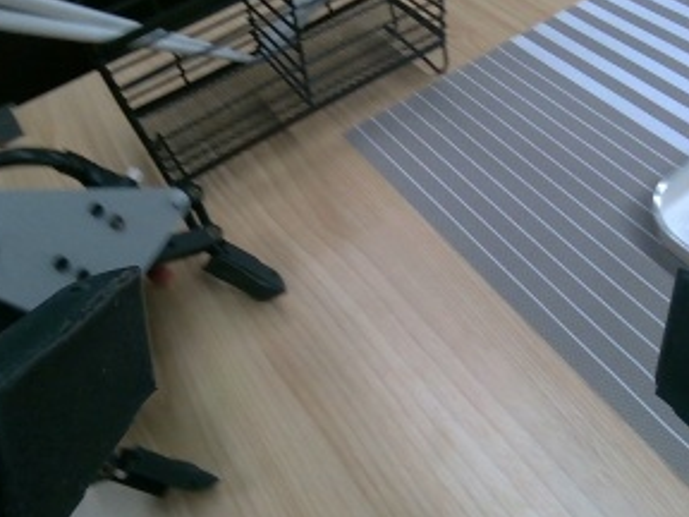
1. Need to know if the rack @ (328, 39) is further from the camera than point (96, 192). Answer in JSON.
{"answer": true}
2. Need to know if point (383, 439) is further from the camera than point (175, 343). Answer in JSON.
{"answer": false}
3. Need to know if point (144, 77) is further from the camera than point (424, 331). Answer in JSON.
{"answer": true}
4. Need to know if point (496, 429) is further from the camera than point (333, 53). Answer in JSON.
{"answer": false}
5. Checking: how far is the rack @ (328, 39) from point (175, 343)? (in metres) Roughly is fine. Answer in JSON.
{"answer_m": 0.26}
